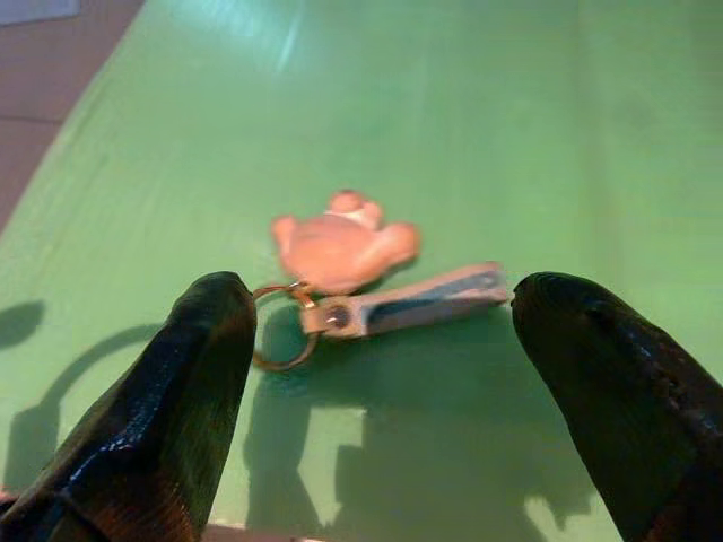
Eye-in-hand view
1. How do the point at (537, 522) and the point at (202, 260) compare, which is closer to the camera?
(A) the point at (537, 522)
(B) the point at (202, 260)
A
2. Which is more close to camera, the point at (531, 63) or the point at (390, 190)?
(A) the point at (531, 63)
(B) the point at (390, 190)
B
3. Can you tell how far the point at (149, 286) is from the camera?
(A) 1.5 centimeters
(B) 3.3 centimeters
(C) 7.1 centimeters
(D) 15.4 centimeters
D
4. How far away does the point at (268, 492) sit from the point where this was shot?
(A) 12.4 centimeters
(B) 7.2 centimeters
A
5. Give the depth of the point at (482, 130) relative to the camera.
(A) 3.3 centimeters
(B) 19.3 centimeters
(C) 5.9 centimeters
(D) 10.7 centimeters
B
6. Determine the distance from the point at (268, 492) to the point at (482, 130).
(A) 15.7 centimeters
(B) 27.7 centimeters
A
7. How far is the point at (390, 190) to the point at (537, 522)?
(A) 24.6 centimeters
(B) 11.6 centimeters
B
